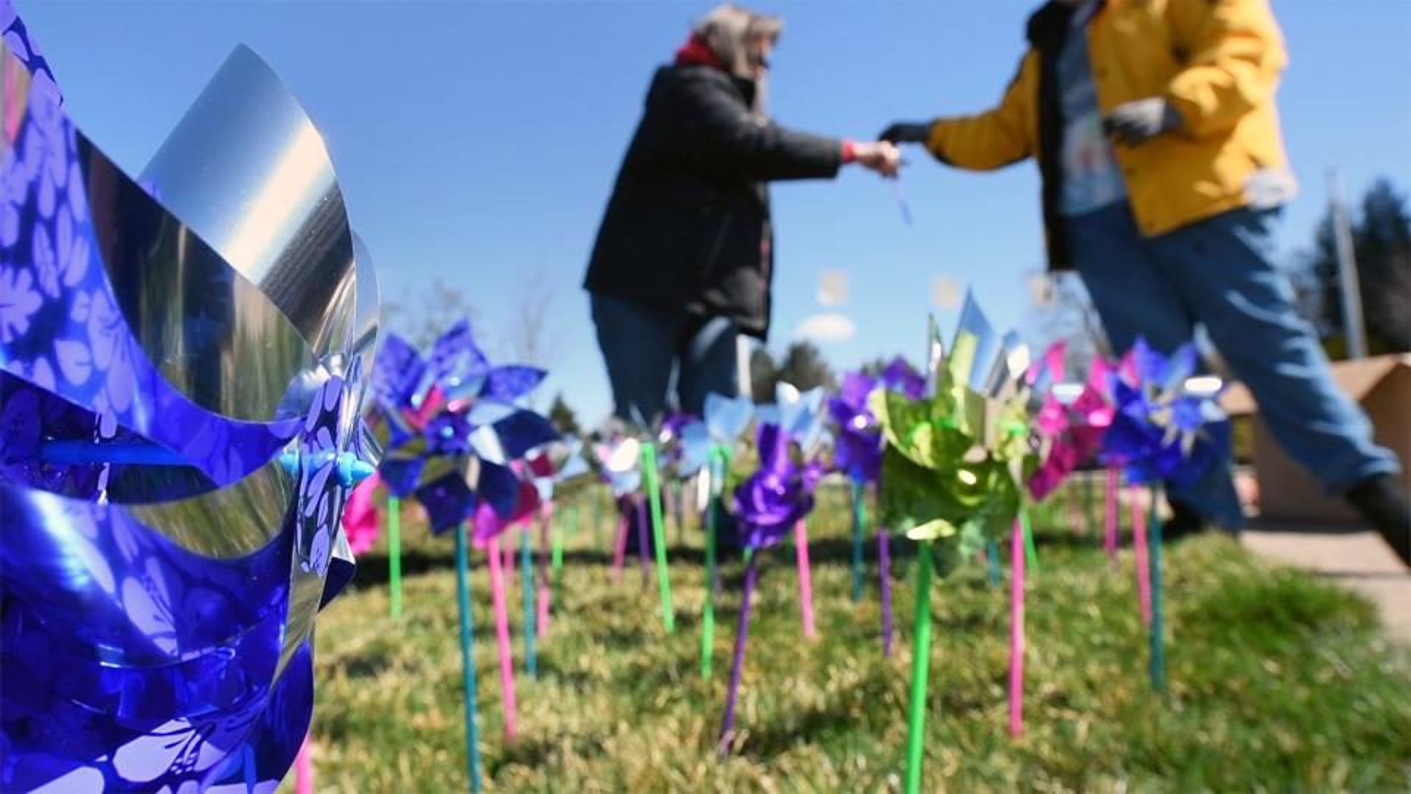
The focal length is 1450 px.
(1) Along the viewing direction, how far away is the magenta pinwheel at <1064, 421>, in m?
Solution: 1.98
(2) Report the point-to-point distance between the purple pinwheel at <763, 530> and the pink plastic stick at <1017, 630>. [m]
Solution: 0.31
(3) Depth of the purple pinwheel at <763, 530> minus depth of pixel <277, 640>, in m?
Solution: 0.81
